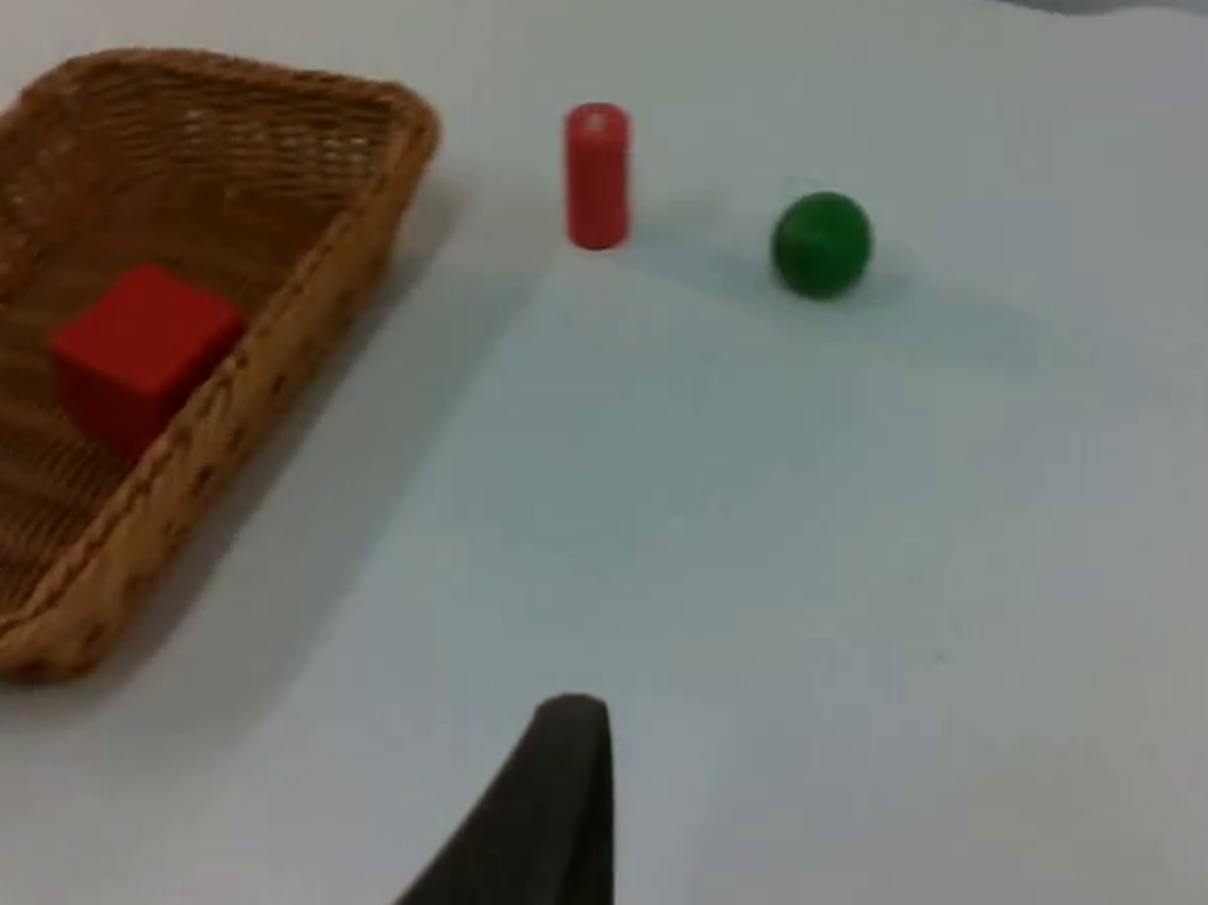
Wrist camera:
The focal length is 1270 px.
Looking at the picture, what's the actual width of the cube at (145,347)? (in mm) Answer: 66 millimetres
Of the basket at (228,82) and the cube at (145,347), which lies nearer to the camera? Answer: the cube
